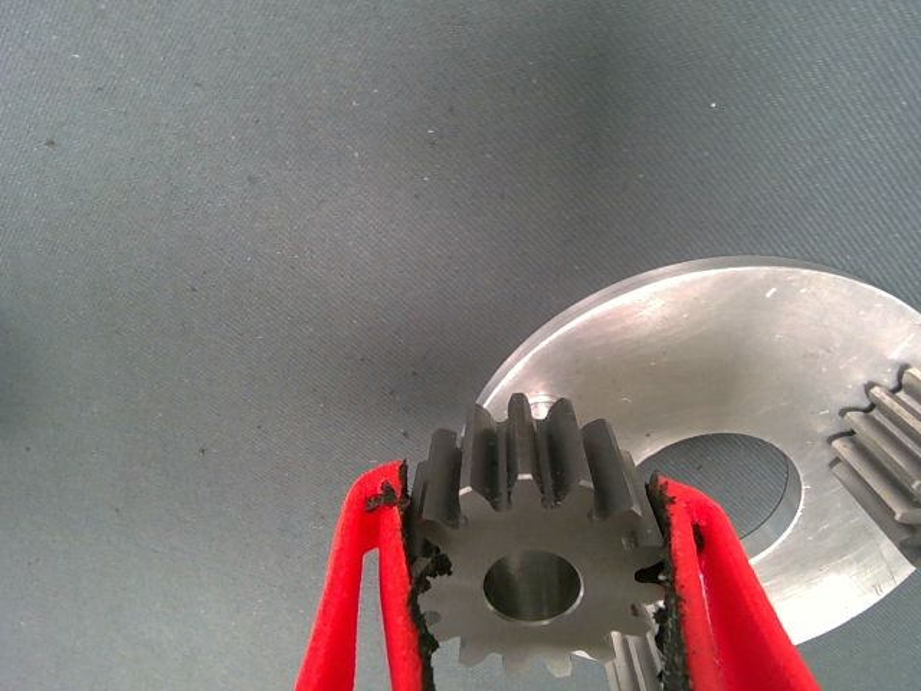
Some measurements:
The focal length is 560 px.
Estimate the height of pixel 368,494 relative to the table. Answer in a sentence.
Measured up from the table, pixel 368,494 is at 6.1 cm.
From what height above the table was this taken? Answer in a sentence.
The camera is 12.6 cm above the table.
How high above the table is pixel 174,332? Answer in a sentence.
Measured up from the table, pixel 174,332 is at 0.0 cm.
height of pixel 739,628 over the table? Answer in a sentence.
Pixel 739,628 is 7.9 cm above the table.
